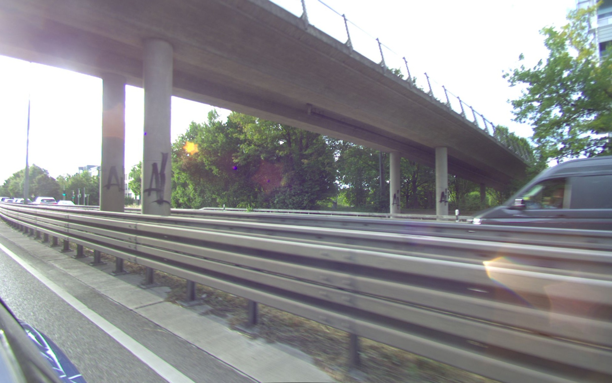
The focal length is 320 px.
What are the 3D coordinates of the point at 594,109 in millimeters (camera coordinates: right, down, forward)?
(17201, -4588, 18642)

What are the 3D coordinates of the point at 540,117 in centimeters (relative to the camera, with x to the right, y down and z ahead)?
(1403, -414, 1866)

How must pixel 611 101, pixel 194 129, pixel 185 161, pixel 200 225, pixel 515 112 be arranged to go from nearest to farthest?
1. pixel 200 225
2. pixel 611 101
3. pixel 515 112
4. pixel 185 161
5. pixel 194 129

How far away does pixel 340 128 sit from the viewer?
15.2m

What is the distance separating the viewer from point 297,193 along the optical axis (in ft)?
81.4

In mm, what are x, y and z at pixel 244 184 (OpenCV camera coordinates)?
(-5263, -538, 29795)

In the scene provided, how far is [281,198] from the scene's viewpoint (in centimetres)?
2576

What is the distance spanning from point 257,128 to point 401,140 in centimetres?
973

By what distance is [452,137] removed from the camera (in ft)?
55.8

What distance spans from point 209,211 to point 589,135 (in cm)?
1975

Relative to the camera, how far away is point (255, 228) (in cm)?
638

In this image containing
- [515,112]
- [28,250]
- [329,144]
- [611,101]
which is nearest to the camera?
[28,250]

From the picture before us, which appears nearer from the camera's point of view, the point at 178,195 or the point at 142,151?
the point at 142,151

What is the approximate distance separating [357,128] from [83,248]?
1167 centimetres

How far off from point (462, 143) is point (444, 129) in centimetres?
321

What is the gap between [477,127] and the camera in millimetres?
16601

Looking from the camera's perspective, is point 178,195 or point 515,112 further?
point 178,195

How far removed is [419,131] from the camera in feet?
49.0

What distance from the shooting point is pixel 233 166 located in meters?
29.7

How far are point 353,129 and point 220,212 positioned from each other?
34.9ft

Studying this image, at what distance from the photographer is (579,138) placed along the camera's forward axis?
17.2 metres

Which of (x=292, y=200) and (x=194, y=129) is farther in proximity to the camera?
(x=194, y=129)

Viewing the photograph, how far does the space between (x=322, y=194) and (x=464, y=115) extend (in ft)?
40.6
